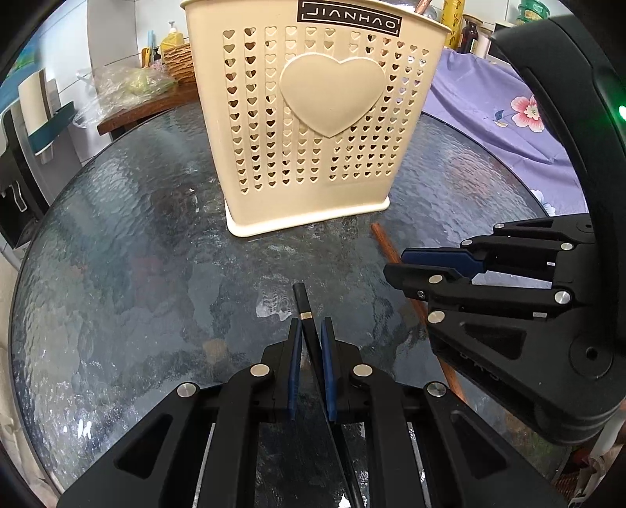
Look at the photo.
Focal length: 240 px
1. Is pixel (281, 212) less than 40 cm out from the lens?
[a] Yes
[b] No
[a]
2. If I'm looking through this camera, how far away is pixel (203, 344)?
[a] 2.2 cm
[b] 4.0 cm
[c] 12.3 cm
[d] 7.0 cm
[c]
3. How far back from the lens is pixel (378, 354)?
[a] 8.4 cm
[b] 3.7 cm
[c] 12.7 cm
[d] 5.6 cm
[c]
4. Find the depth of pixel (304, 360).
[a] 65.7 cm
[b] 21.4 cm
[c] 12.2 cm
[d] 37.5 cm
[c]
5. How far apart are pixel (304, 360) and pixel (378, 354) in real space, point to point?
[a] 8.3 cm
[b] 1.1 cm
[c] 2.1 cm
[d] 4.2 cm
[d]
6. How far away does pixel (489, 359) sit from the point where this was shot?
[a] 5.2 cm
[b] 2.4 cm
[a]
